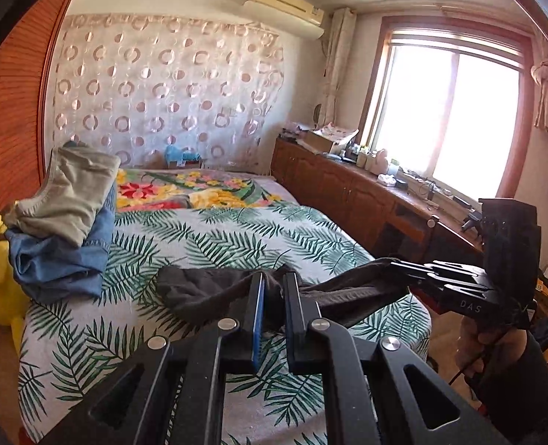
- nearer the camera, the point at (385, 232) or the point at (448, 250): The point at (448, 250)
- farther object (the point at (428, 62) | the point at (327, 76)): The point at (327, 76)
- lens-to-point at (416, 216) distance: 1.3m
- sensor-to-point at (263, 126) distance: 2.2m
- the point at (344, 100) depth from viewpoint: 2.0m
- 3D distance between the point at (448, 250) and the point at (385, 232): 0.8m
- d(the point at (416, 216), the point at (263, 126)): 1.7m
